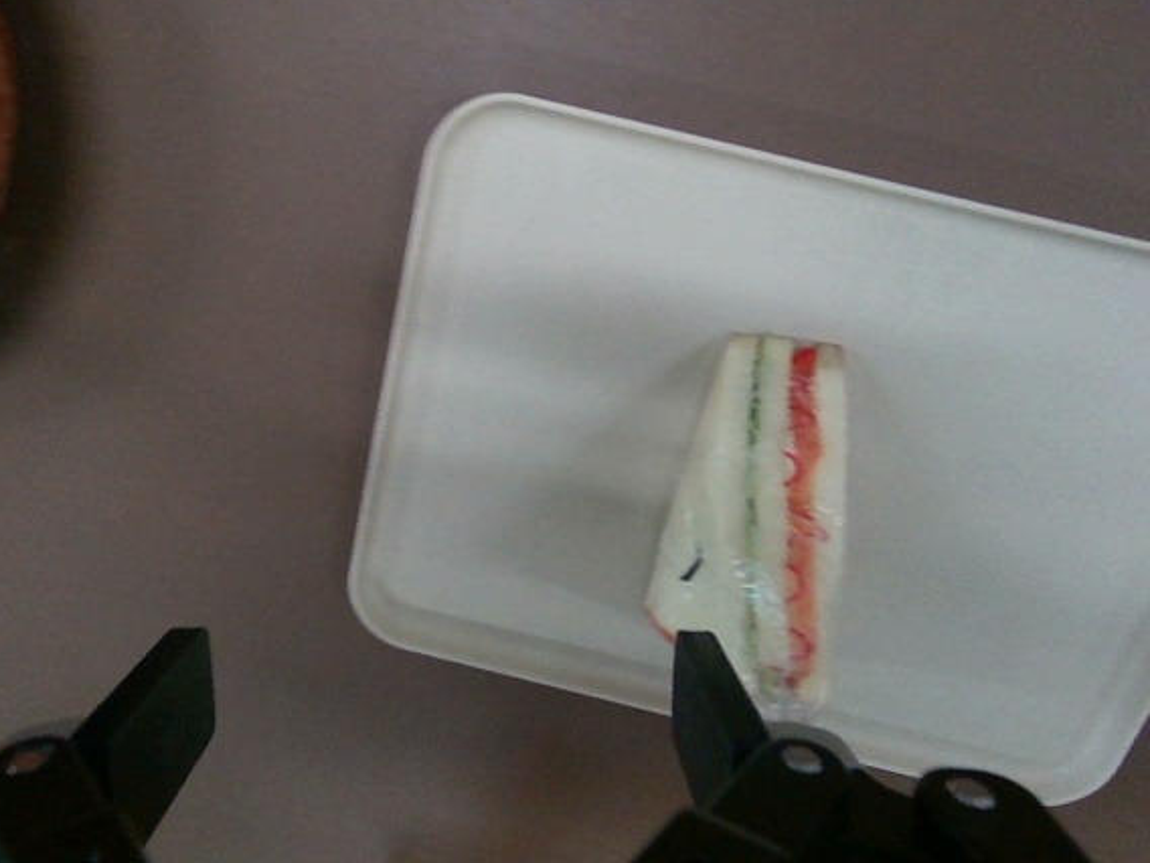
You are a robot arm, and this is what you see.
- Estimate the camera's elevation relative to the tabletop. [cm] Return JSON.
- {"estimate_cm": 33.7}
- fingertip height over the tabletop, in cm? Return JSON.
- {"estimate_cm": 19.9}
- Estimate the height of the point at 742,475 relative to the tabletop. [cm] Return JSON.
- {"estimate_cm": 5.0}
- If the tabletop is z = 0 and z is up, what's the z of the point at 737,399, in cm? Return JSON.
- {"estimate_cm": 2.6}
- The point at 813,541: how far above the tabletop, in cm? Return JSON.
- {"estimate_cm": 6.9}
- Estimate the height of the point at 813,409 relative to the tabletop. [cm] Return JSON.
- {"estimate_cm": 3.0}
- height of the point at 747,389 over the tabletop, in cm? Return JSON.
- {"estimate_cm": 2.3}
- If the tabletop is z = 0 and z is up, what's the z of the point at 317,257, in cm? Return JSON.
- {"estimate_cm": 0.0}
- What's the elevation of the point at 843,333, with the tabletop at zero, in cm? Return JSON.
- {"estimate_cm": 0.0}
